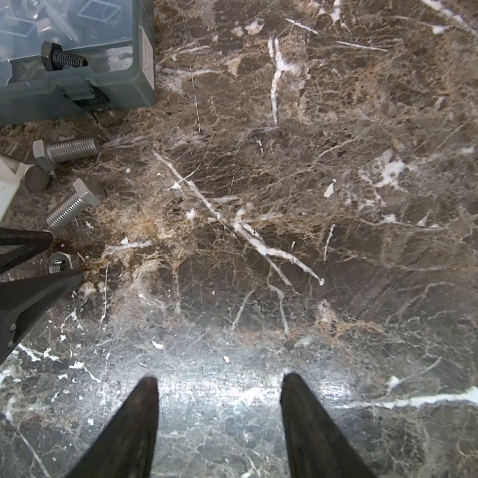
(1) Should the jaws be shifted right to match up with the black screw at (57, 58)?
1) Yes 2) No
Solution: 2) No
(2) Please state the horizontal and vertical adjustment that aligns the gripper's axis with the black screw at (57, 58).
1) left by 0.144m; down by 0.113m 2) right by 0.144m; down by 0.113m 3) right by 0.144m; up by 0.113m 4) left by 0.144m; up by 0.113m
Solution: 4) left by 0.144m; up by 0.113m
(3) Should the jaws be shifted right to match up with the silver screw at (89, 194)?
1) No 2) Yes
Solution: 1) No
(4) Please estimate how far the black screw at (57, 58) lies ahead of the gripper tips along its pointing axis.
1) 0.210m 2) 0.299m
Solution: 1) 0.210m
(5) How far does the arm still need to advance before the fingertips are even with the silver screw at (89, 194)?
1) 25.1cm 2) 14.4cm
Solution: 2) 14.4cm
